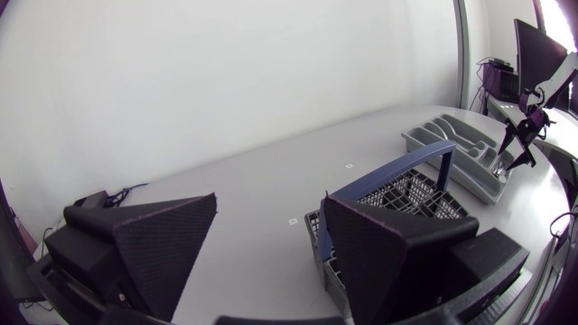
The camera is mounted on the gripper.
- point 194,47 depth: 553 millimeters
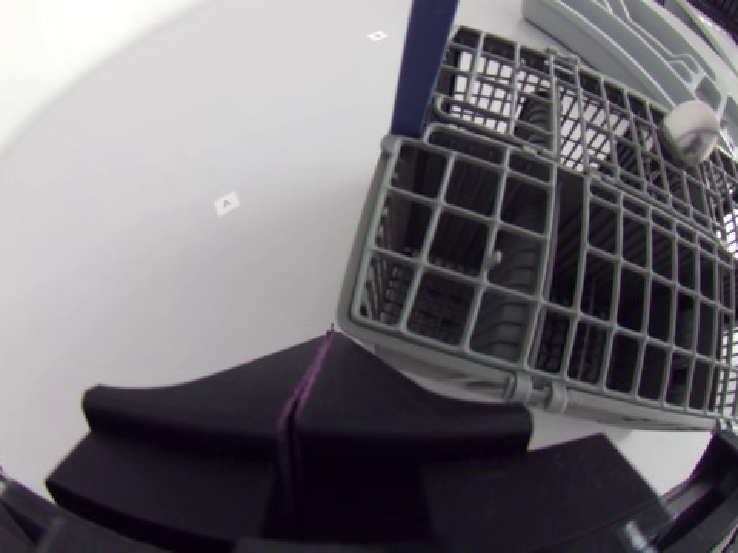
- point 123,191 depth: 249 millimeters
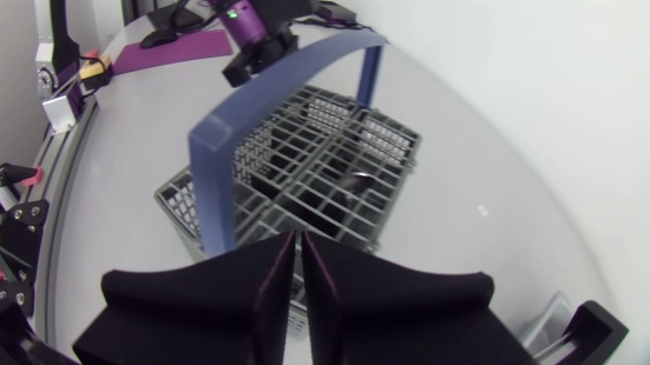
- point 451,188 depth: 404 millimeters
